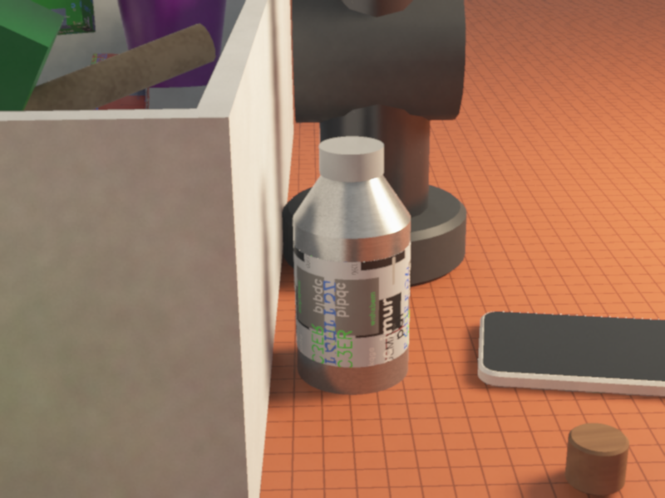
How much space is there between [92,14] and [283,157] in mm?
189

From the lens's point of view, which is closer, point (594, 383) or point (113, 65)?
point (594, 383)

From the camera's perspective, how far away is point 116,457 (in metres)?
0.360

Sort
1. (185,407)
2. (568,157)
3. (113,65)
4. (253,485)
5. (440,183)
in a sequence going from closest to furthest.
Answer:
1. (185,407)
2. (253,485)
3. (113,65)
4. (440,183)
5. (568,157)

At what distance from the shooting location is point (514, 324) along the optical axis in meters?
0.546

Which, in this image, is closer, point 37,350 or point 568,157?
point 37,350

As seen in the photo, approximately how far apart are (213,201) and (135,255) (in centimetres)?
3.1

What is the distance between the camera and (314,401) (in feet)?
1.609

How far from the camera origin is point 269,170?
1.759ft

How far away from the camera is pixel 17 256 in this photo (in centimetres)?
33.2

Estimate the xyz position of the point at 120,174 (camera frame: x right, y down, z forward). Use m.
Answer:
(-0.066, -0.023, 0.322)

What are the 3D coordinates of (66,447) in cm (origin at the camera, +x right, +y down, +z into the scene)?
(-9.2, 6.9, 35.9)

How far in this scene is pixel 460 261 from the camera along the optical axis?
25.00 inches

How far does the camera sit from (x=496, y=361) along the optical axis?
508 mm

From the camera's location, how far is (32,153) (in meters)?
0.319

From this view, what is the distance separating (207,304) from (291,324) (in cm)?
23.2

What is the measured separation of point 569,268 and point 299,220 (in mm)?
225
